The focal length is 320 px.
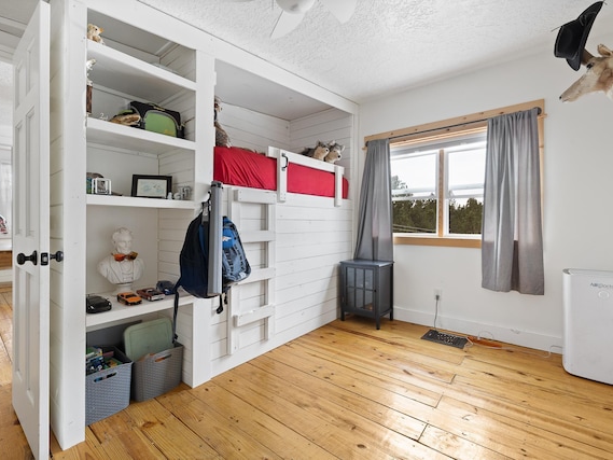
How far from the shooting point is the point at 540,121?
8.80ft

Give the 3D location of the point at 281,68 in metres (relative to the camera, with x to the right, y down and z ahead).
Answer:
(-0.23, -1.46, 2.87)

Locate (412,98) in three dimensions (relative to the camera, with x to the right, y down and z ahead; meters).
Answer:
(1.11, -1.39, 3.37)

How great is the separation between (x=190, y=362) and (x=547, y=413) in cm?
219

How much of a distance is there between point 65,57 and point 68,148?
445mm

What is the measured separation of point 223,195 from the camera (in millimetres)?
2287

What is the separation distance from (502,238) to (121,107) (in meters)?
3.22

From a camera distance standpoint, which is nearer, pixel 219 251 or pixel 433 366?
pixel 219 251

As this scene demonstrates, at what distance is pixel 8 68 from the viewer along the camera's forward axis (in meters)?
3.09

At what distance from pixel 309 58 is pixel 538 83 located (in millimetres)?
1928

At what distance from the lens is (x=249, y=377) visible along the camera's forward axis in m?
2.26

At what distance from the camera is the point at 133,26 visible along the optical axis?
2.02m

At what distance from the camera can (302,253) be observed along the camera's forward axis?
9.93ft

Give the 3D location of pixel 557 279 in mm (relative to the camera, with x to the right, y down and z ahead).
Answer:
(2058, 407, 2638)

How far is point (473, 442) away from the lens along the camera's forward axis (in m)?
1.61

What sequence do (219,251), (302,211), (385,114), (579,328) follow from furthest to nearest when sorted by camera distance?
(385,114) → (302,211) → (579,328) → (219,251)

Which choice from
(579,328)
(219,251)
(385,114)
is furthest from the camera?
(385,114)

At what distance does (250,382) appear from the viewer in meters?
2.18

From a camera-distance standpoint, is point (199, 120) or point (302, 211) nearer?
point (199, 120)

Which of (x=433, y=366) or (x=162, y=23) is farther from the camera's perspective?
(x=433, y=366)

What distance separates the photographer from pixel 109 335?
2205 millimetres

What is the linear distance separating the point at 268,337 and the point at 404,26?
259 cm

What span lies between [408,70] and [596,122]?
151 centimetres
